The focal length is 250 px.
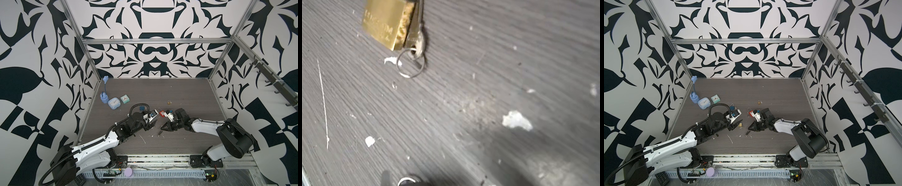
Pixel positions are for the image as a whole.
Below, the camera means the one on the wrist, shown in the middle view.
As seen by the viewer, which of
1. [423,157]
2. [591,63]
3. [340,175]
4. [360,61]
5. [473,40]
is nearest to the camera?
[591,63]

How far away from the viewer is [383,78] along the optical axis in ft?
0.510

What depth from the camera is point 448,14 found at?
0.120m

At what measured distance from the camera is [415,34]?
0.131m

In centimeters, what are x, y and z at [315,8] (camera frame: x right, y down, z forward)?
(-12.4, -7.2, 20.4)

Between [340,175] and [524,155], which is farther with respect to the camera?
[340,175]

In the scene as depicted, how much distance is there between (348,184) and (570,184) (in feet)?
0.533

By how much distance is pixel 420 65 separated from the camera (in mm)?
135

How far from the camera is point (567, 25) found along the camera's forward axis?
0.094 metres

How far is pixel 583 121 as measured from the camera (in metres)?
0.097

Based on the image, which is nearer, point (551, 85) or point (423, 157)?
point (551, 85)

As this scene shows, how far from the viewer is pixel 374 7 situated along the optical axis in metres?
0.137

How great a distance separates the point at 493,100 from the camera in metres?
0.113

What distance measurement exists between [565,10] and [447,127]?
6.8 centimetres

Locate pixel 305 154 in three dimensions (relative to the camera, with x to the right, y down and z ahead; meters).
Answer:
(-0.158, 0.064, 0.252)

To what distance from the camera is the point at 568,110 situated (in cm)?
9.8

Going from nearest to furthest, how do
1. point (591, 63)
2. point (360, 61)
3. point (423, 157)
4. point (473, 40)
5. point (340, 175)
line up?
1. point (591, 63)
2. point (473, 40)
3. point (423, 157)
4. point (360, 61)
5. point (340, 175)

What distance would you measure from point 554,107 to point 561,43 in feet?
0.068

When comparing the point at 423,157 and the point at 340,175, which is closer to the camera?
the point at 423,157

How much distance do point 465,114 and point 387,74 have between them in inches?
2.30

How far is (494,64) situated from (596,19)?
35 millimetres

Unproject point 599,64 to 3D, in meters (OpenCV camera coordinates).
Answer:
(0.043, -0.009, 0.091)

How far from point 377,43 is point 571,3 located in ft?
0.348
